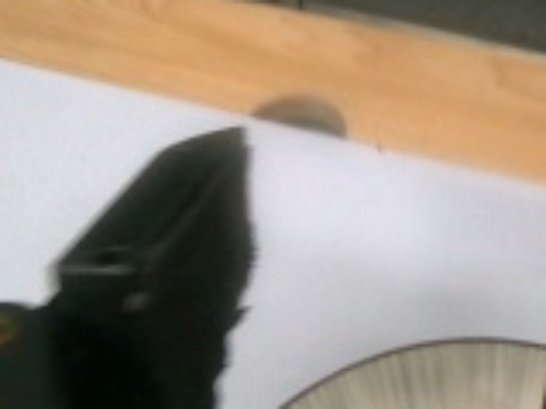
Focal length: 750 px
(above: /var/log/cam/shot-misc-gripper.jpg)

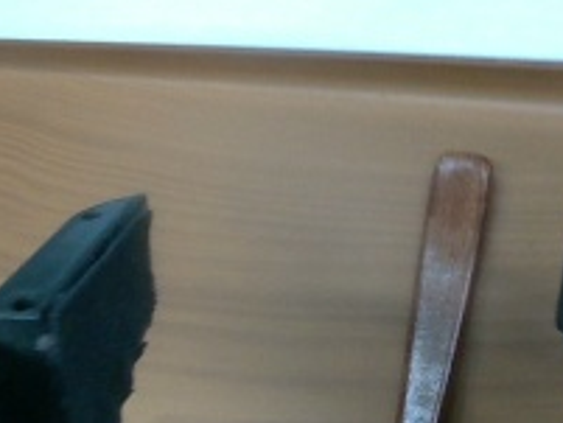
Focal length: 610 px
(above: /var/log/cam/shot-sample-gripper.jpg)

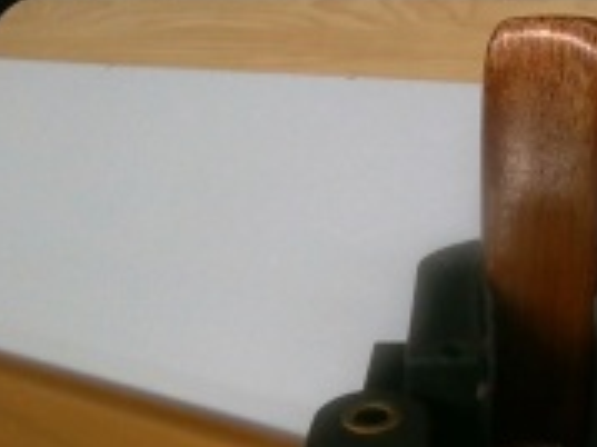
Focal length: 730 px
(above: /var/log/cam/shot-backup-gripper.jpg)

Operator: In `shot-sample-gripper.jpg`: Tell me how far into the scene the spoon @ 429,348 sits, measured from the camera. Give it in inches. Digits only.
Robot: 6.1
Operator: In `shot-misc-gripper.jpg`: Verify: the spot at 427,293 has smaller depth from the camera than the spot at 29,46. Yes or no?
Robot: yes
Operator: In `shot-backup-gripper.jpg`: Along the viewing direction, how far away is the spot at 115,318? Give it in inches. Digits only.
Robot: 16.1
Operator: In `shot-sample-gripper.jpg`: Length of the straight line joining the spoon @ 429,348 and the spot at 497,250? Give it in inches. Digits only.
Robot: 1.3
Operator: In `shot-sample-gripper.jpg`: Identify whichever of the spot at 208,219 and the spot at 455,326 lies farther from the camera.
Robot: spot at 208,219
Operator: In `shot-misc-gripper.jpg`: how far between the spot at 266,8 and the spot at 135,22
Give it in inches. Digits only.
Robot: 2.9
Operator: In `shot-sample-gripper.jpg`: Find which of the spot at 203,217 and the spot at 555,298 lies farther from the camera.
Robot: spot at 203,217
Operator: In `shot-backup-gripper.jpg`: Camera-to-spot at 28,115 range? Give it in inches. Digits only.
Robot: 22.2
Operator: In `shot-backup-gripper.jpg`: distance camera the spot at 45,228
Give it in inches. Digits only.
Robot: 18.8
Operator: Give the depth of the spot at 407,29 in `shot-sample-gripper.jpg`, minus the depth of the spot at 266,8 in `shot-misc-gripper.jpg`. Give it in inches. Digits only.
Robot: -8.8
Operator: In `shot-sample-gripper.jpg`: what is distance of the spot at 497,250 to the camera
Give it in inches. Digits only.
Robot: 6.3
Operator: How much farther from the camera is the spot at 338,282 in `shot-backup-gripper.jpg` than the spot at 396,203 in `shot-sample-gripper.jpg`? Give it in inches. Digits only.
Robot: 7.3
